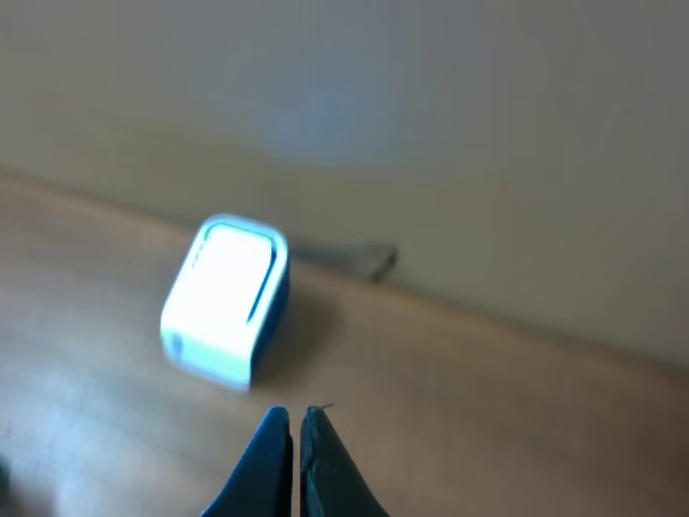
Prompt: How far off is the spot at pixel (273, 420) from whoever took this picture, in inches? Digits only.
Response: 3.3

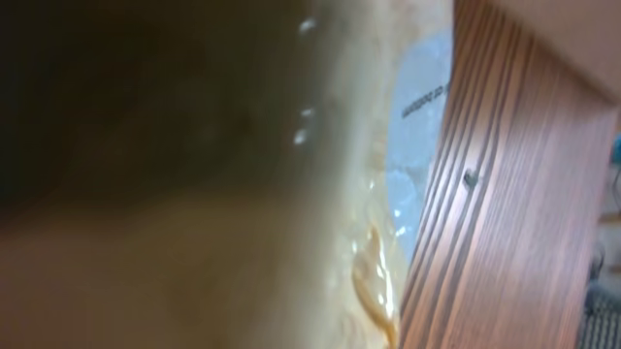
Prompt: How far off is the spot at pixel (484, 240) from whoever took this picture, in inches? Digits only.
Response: 10.9

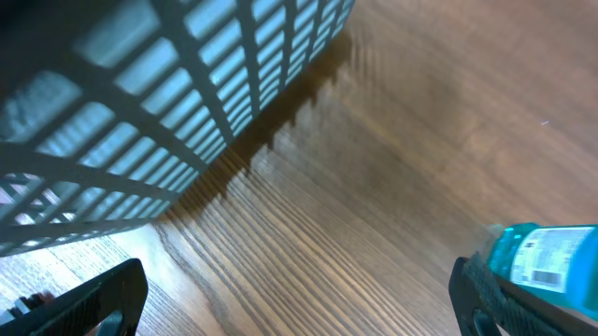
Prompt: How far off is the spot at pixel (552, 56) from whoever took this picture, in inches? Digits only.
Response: 14.8

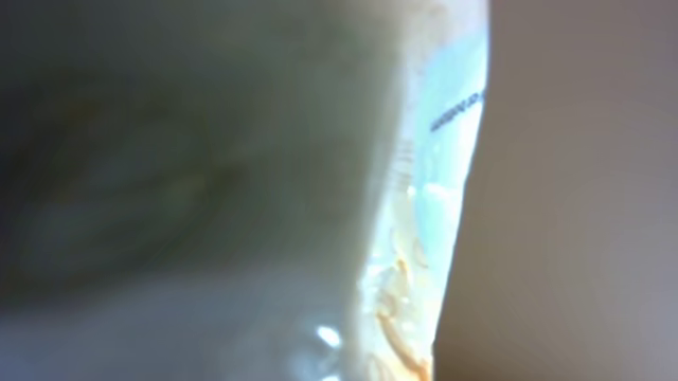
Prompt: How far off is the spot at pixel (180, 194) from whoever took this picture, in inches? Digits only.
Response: 4.5

